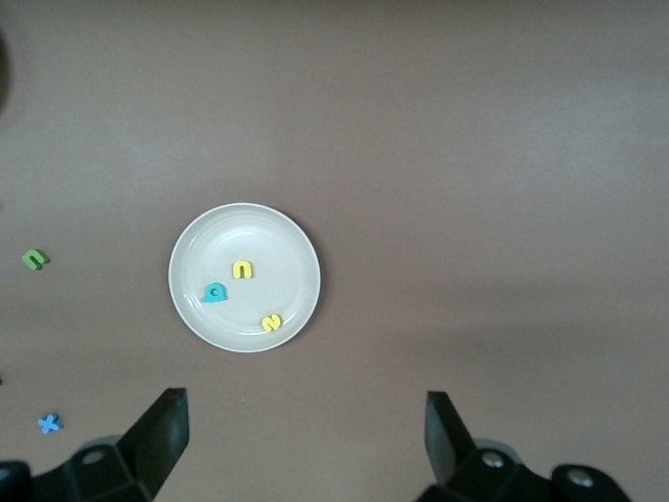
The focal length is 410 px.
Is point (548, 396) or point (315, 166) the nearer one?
point (315, 166)

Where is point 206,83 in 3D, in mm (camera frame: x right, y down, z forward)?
(-170, -220, 522)

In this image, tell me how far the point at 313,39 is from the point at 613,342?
57.9 centimetres

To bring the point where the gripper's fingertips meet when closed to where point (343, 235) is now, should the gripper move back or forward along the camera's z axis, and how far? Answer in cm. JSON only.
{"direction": "forward", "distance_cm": 38.1}

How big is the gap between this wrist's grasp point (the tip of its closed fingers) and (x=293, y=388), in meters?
0.43

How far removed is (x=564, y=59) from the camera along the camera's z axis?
51.7 cm

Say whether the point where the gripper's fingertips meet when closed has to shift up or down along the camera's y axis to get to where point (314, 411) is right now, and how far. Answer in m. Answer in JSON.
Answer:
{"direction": "down", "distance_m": 0.167}

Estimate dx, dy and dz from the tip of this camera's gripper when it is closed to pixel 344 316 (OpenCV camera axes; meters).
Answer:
(0.021, 0.028, 0.395)

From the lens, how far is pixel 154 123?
0.53 meters

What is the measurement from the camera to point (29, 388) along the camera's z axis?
574mm

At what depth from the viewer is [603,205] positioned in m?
0.54

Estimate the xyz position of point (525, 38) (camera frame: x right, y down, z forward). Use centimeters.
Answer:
(24.1, -27.5, 51.4)

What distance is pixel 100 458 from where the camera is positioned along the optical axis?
105mm

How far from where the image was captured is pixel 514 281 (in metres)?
0.55

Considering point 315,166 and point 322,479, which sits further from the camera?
point 322,479

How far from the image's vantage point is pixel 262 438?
1.907ft

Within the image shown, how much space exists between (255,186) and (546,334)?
0.45m

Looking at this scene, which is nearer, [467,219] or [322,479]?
[467,219]

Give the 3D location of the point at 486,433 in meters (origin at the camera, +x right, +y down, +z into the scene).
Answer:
(0.215, 0.260, 0.578)

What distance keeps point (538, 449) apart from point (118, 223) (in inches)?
26.45

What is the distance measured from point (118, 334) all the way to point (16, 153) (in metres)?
0.28

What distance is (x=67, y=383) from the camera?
1.878ft

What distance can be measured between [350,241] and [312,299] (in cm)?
9.4

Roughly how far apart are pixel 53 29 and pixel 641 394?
93.5 centimetres

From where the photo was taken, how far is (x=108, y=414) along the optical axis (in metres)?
0.58
